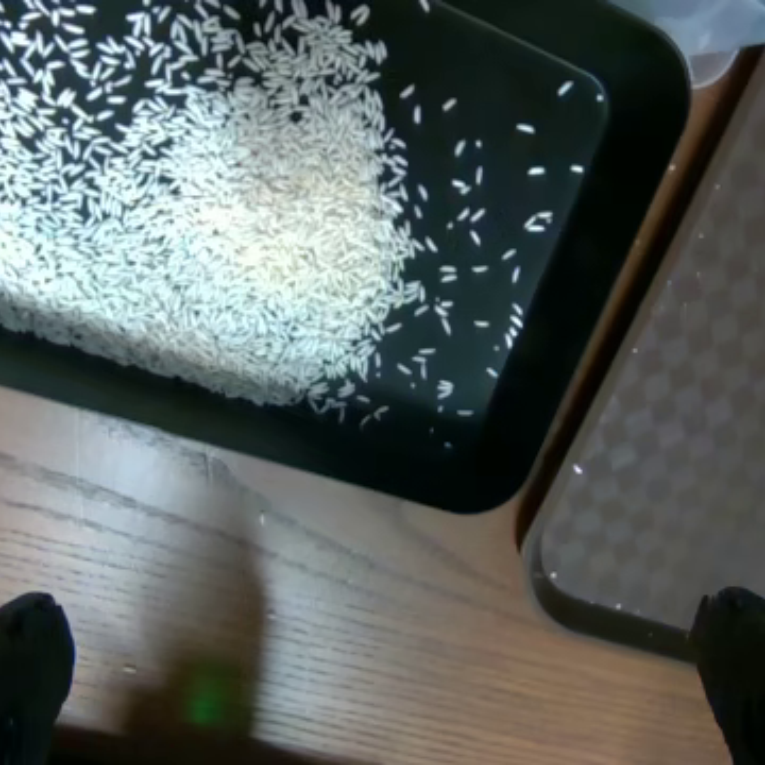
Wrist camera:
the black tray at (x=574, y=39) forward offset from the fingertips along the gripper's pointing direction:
8 inches
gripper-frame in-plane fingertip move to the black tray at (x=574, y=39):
right: 3 inches, then up: 3 inches
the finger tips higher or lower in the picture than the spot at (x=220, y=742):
higher
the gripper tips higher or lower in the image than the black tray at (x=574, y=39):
lower
